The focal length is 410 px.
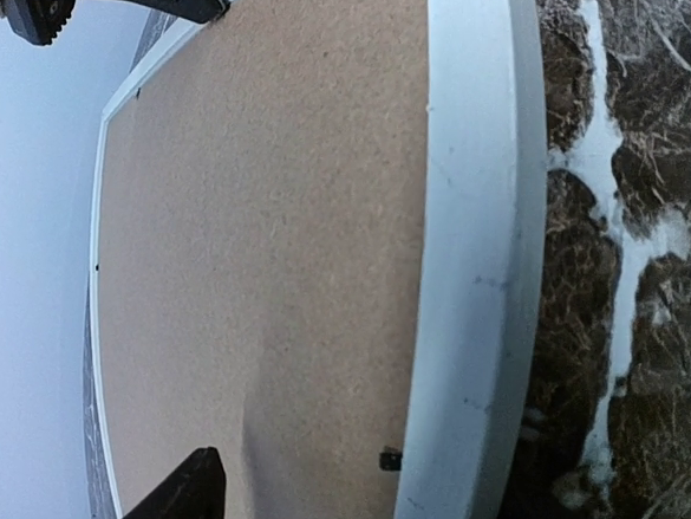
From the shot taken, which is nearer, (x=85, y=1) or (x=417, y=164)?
(x=417, y=164)

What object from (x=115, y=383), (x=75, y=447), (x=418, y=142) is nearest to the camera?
(x=418, y=142)

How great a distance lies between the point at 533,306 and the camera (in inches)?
2.44

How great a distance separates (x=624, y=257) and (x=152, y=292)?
0.19 meters

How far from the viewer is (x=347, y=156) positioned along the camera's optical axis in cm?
9.5

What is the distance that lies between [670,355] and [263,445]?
116 mm

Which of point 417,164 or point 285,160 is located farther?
point 285,160

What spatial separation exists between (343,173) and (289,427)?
0.07 m

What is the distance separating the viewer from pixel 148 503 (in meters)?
0.06

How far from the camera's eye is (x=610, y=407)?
0.246 ft

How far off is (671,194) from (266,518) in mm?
152

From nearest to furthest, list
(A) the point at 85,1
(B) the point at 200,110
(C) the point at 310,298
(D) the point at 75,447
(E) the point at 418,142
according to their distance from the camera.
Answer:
(E) the point at 418,142, (C) the point at 310,298, (B) the point at 200,110, (A) the point at 85,1, (D) the point at 75,447

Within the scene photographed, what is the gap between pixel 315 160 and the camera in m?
0.10

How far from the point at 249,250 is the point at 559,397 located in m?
0.10

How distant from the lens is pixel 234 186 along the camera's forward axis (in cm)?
13.0

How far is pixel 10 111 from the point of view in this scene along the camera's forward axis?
0.41 meters

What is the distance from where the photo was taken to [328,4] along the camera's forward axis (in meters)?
0.10

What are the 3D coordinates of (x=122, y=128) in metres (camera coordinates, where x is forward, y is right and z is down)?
(0.239, -0.153, -0.090)

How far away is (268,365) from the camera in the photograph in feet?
0.38

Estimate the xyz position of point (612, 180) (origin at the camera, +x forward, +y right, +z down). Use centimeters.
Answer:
(7.9, 6.2, -1.8)

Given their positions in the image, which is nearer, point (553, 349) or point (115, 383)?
point (553, 349)

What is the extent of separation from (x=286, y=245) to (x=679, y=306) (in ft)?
0.33

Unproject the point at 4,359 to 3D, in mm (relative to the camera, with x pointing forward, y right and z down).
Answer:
(455, -523, 157)
